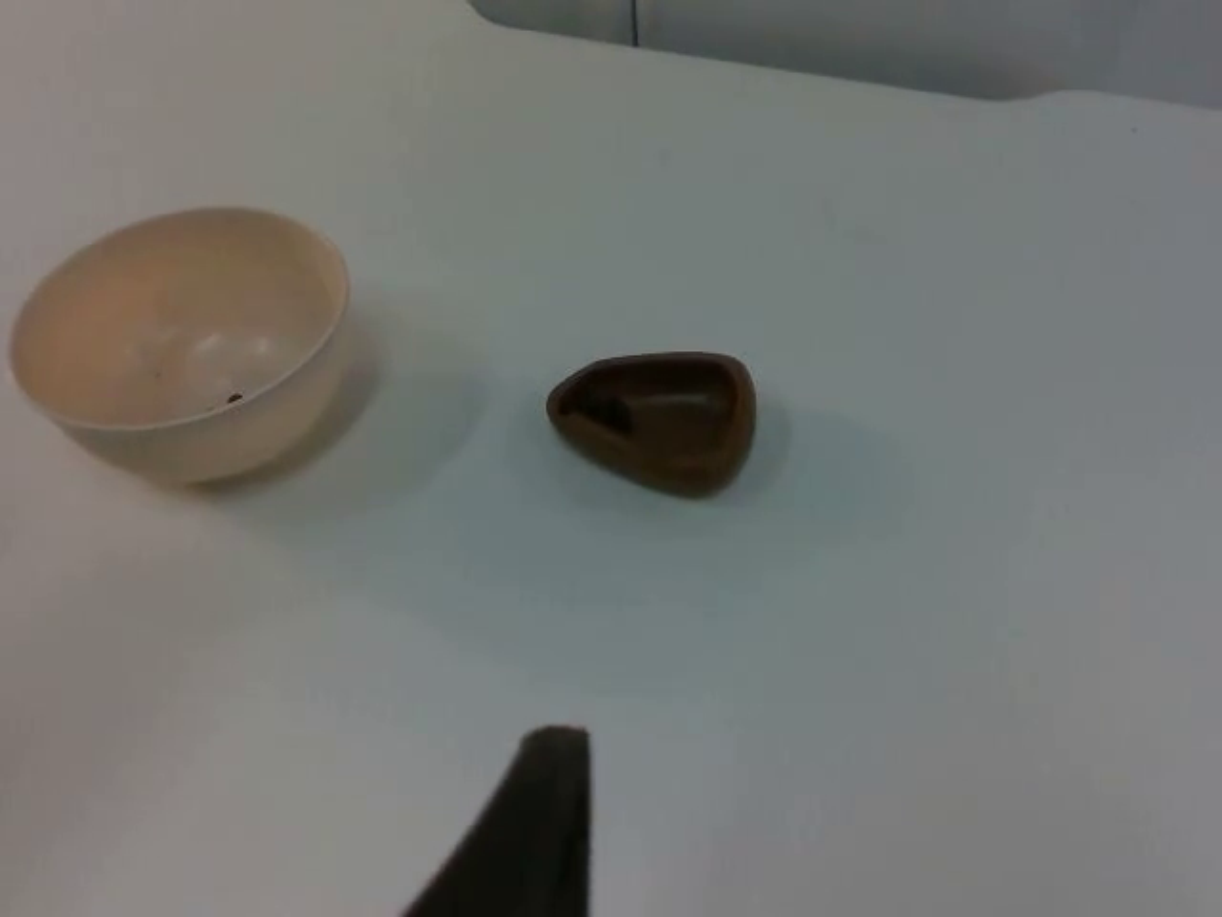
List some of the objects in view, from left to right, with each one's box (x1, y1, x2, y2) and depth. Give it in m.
- beige bowl: [10, 208, 349, 483]; 0.575 m
- brown wooden bowl: [546, 352, 756, 497]; 0.529 m

